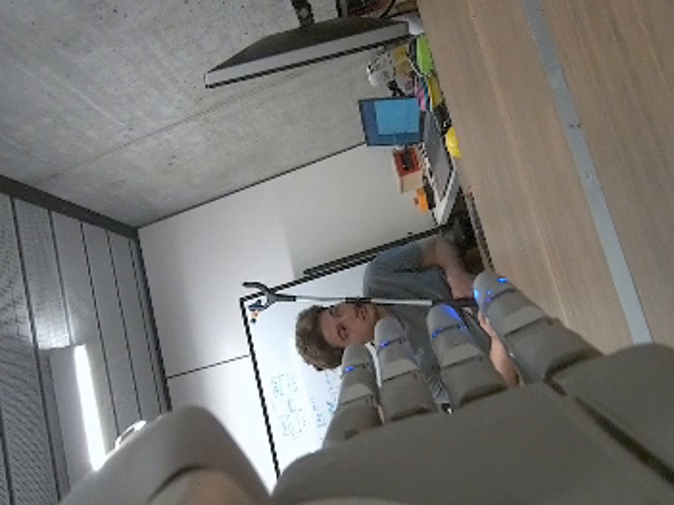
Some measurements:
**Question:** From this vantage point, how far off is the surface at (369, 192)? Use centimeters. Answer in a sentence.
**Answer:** The distance between the lens and the surface at (369, 192) is 244.0 centimeters.

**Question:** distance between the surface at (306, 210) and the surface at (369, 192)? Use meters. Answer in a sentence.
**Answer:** The estimated distance from the surface at (369, 192) to the surface at (306, 210) is 0.364 meters.

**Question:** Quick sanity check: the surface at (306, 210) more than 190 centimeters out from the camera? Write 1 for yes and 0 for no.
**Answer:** 1

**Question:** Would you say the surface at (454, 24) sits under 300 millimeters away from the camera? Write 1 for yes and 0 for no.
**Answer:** 0

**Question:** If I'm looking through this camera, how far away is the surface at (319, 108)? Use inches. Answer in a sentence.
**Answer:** The distance between the lens and the surface at (319, 108) is 79.2 inches.

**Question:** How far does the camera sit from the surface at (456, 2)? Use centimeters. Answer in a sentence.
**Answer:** Relative to the camera, the surface at (456, 2) sits at a depth of 42.5 centimeters.

